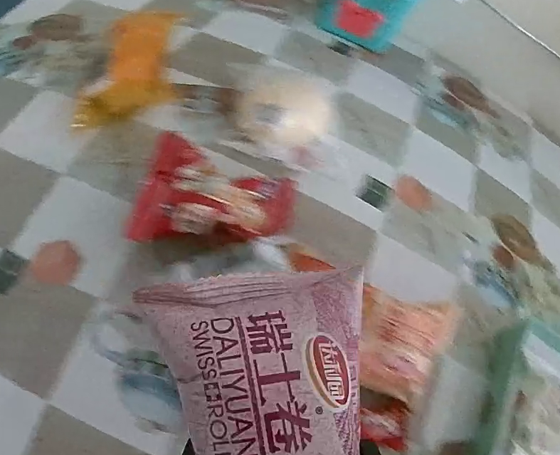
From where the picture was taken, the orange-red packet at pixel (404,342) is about two hundred seventeen millimetres away.
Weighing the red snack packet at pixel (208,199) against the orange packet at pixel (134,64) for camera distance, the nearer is the red snack packet.
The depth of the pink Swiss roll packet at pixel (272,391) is ninety-two millimetres.
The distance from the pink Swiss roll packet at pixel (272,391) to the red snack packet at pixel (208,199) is one hundred forty-seven millimetres.
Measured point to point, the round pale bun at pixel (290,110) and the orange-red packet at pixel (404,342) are one hundred fifty-two millimetres apart.
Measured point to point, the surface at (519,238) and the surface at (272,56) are two hundred fifty-nine millimetres apart.
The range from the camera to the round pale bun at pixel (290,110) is two hundred sixty-six millimetres.
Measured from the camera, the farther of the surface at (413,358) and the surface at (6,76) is the surface at (6,76).
